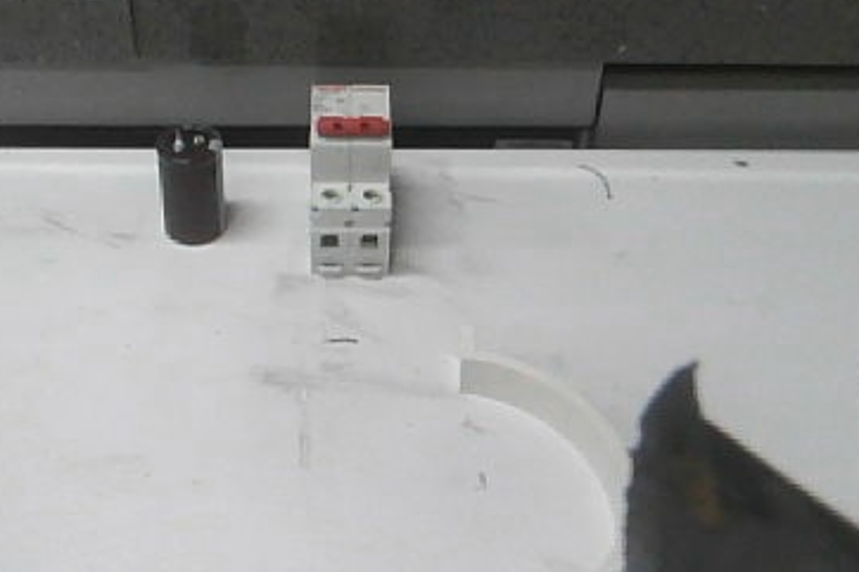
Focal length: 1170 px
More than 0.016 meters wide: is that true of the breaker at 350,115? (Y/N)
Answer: Y
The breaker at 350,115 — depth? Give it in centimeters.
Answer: 50.3
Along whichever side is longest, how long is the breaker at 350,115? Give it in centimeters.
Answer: 8.3
